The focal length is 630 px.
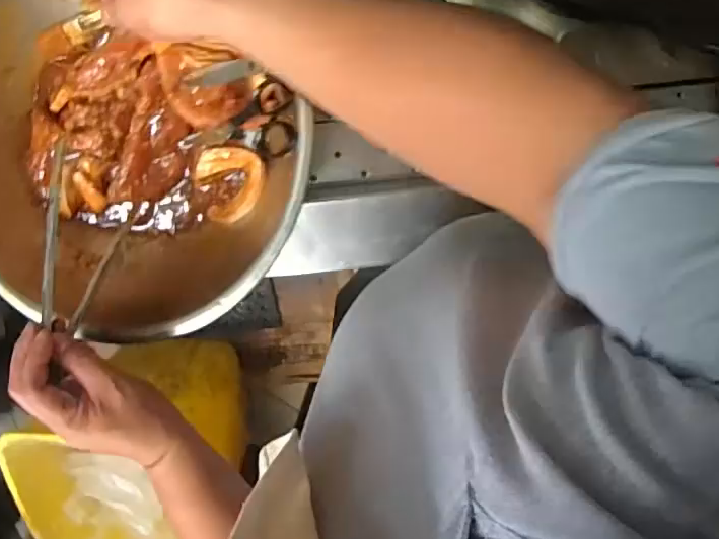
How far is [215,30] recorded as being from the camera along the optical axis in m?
0.318

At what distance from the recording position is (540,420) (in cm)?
23.0

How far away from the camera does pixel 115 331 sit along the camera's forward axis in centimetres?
49.8

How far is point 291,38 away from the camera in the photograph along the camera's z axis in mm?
311
